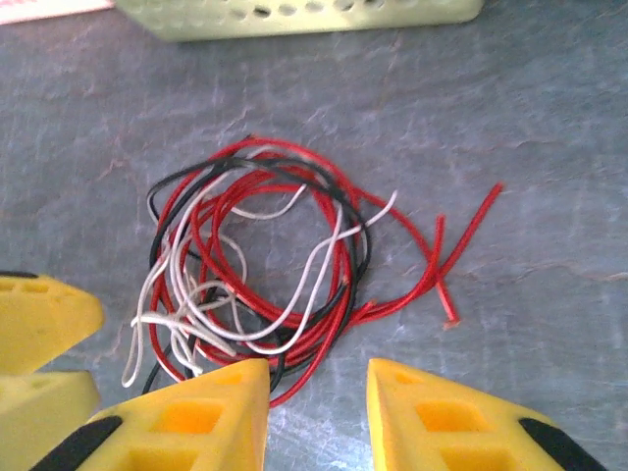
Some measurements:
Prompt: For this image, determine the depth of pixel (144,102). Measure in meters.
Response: 0.252 meters

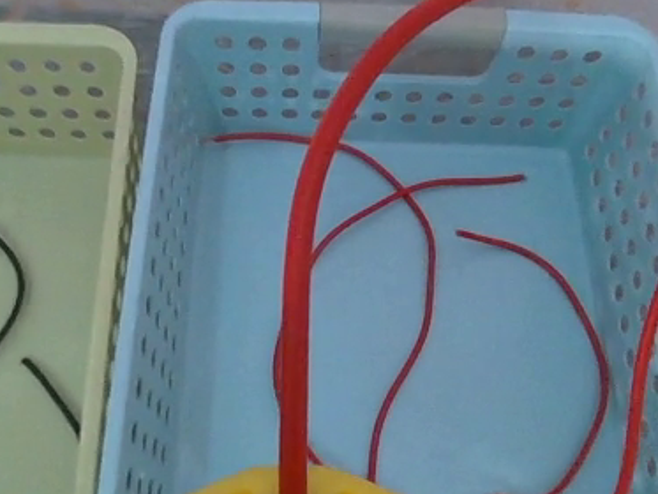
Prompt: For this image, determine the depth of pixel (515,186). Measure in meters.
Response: 0.353 meters

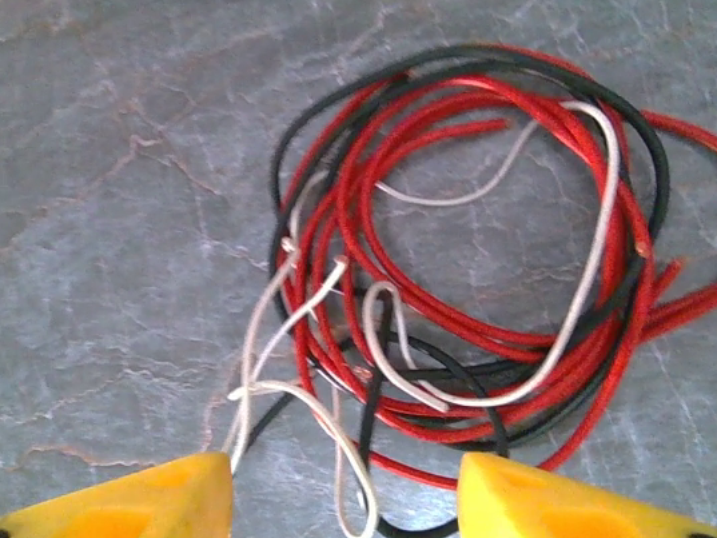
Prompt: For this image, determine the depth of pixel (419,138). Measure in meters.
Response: 0.159 meters

